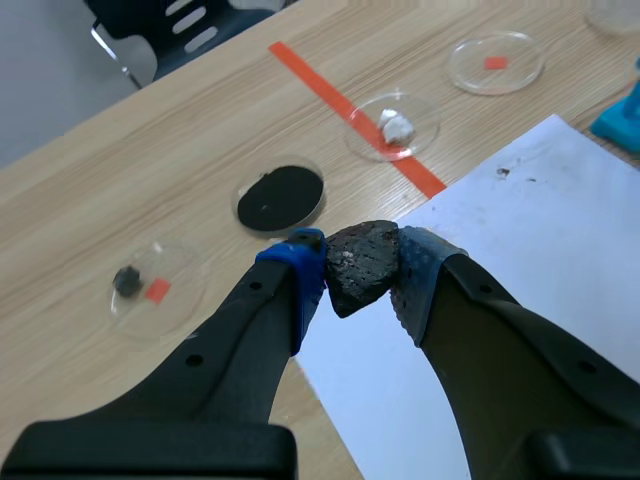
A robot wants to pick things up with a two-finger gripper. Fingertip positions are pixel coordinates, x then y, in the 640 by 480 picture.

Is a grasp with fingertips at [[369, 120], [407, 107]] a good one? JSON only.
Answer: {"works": false, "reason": "slips"}

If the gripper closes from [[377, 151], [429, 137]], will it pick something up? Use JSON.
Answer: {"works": false, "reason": "slips"}

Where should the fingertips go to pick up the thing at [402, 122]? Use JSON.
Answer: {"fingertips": [[370, 136], [420, 120]]}

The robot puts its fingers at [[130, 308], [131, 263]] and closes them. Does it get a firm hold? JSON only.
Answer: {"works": true}

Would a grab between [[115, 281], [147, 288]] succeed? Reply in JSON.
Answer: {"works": true}

